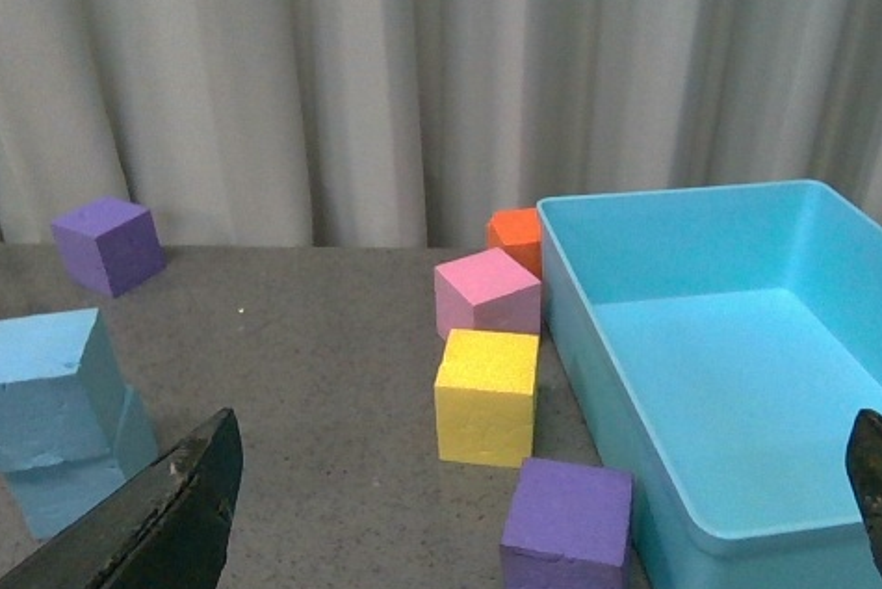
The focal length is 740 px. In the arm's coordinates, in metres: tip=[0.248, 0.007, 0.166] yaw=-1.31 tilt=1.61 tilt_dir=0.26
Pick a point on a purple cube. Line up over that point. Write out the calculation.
Purple cube: pixel (565, 541)
Going straight down, the gripper lands: below the image
Gap right in the image ≈ 0.031 m
Gap up in the image ≈ 0.167 m
Image right, in the arm's axes = (cos(yaw), sin(yaw)) = (cos(-1.31), sin(-1.31)) = (0.258, -0.966)
Image up, in the arm's axes = (-sin(yaw), cos(yaw)) = (0.966, 0.258)
Move = gap right · image right + gap up · image up = 0.031 · (0.258, -0.966) + 0.167 · (0.966, 0.258) = (0.169, 0.013) m
Target = tip + move = (0.248, 0.007) + (0.169, 0.013) = (0.417, 0.020) m
Distance to move = √(0.169² + 0.013²) = 0.169 m
Lined up to begin with (within 0.02 m)? 0.169 ≥ 0.02, so no
